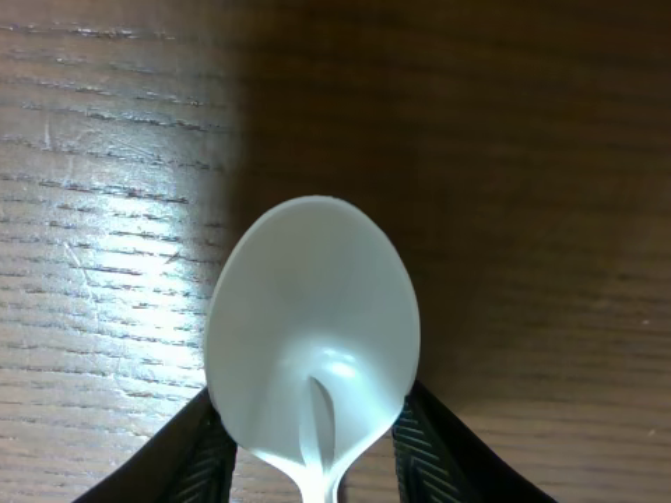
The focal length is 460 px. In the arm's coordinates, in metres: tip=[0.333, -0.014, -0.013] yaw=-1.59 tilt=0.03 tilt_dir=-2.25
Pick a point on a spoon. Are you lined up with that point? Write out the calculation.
Spoon: pixel (312, 333)
Where the gripper would land: (305, 415)
Error right in the image ≈ 0.002 m
Error up in the image ≈ 0.025 m
Image right, in the arm's axes = (cos(yaw), sin(yaw)) = (cos(-1.59), sin(-1.59)) = (-0.019, -1.000)
Image up, in the arm's axes = (-sin(yaw), cos(yaw)) = (1.000, -0.019)
Move = error right × image right + error up × image up = 0.002 × (-0.019, -1.000) + 0.025 × (1.000, -0.019) = (0.025, -0.002) m
Target = tip + move = (0.333, -0.014) + (0.025, -0.002) = (0.358, -0.016) m
Distance to move = √(0.025² + (-0.002)²) = 0.025 m
Lined up (within 0.02 m)? 0.025 ≥ 0.02, so no
